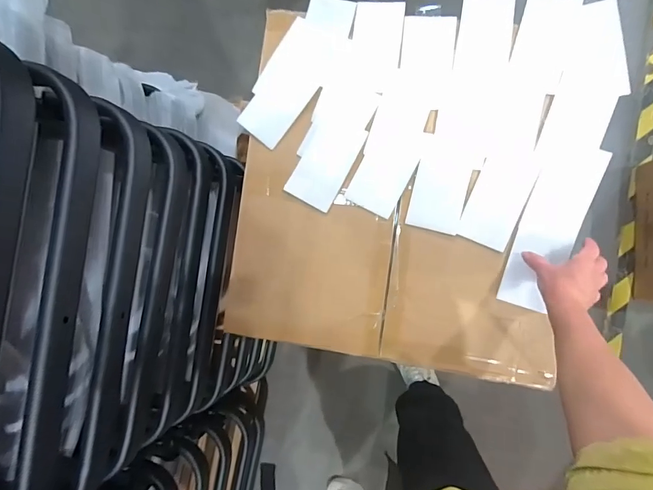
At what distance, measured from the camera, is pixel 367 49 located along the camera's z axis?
63.2 centimetres

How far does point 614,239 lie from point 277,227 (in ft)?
3.230

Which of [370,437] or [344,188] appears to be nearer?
[344,188]

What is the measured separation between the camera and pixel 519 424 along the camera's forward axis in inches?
42.93

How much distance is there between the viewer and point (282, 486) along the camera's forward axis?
1.222 meters

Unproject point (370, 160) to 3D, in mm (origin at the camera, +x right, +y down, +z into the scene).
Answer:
(72, -135, 619)

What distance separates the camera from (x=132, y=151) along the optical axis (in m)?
0.511

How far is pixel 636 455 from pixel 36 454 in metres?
0.543

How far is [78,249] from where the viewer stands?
0.446 metres

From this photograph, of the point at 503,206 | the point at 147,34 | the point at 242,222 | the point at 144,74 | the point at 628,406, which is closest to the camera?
the point at 628,406

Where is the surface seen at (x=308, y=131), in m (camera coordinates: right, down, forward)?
(-0.028, -0.186, 0.645)

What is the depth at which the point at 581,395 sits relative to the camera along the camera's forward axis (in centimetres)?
34.8

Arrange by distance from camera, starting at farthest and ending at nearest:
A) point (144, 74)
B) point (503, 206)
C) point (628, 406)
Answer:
point (144, 74) → point (503, 206) → point (628, 406)

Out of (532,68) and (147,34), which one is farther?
(147,34)

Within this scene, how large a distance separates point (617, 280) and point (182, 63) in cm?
149.0

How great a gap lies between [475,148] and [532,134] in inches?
3.34

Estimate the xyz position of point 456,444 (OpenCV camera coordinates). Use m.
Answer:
(0.225, 0.346, 0.662)

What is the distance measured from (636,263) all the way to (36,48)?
134.4 cm

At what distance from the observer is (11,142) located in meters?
0.362

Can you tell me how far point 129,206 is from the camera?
1.678 ft

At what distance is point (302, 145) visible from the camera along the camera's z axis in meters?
0.647

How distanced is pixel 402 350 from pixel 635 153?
942 millimetres

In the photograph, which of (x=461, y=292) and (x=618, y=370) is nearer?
(x=618, y=370)
